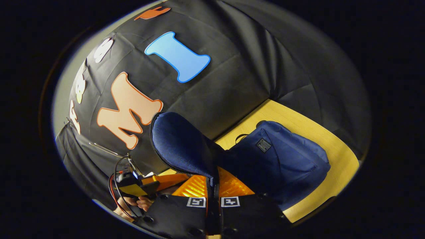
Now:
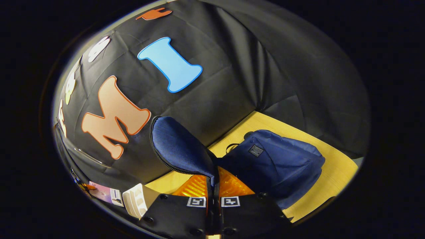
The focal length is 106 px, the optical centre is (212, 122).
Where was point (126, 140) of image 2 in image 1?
[140, 131]
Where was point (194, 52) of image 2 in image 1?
[200, 43]
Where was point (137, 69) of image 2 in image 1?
[146, 64]
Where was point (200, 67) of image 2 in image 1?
[207, 57]
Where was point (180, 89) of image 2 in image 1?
[189, 78]
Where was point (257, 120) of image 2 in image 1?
[271, 109]
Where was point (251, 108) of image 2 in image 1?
[264, 96]
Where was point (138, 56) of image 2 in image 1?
[146, 52]
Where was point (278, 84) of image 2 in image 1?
[292, 72]
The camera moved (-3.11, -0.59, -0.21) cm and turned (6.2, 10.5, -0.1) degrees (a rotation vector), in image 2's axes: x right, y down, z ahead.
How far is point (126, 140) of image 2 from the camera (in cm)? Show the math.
In image 1: (140, 131)
Lens distortion: too large to triangulate
Depth by eye ≈ 34.1 cm
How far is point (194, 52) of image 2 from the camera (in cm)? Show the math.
In image 1: (200, 43)
Lens distortion: too large to triangulate
Depth by eye ≈ 31.6 cm
